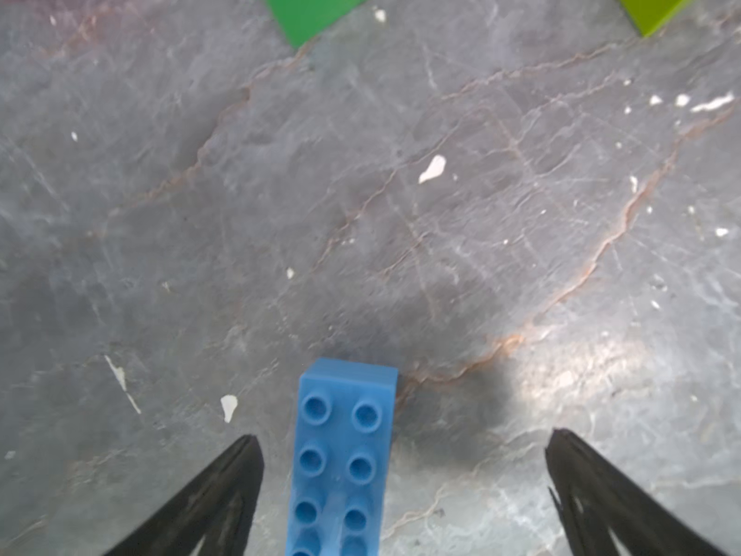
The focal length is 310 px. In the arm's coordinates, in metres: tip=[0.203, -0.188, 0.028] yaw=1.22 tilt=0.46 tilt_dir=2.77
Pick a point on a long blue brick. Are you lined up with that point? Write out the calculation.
Long blue brick: at (340, 458)
Going straight down, the gripper lands at: (401, 419)
Gap right in the image ≈ -0.020 m
Gap up in the image ≈ -0.004 m
Image right, in the arm's axes = (cos(yaw), sin(yaw)) = (cos(1.22), sin(1.22)) = (0.344, 0.939)
Image up, in the arm's axes = (-sin(yaw), cos(yaw)) = (-0.939, 0.344)
Move = gap right * image right + gap up * image up = -0.020 * (0.344, 0.939) + (-0.004) * (-0.939, 0.344) = (-0.003, -0.020) m
Goal = tip + move = (0.203, -0.188) + (-0.003, -0.020) = (0.200, -0.208) m
Distance to move = sqrt((-0.003)^2 + (-0.020)^2) = 0.02022 m
Lined up (within 0.02 m)? 0.02022 >= 0.02, so no
